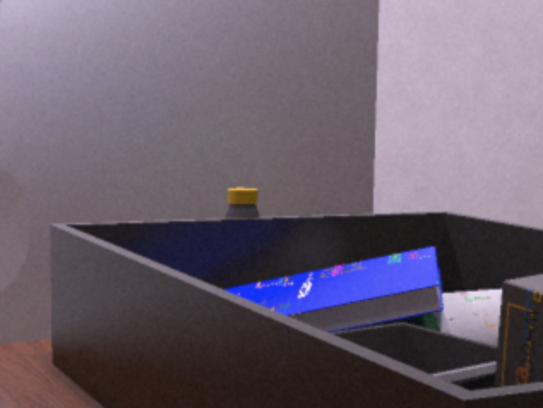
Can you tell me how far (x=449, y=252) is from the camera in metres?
1.104

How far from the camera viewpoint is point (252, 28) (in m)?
1.390

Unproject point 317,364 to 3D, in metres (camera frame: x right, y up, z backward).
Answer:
(0.022, -0.075, -0.521)

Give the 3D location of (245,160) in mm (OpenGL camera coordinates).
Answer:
(-32, 54, -1403)

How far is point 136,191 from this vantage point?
1345 mm

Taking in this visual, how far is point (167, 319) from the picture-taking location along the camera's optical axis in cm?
70.4

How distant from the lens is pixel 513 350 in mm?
618

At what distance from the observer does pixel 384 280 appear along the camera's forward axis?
87.4 centimetres

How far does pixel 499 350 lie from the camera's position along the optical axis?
2.057ft

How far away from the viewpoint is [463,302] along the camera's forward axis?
0.878 m

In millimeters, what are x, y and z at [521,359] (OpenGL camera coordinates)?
(139, -86, -613)

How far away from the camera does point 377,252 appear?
108.3 cm
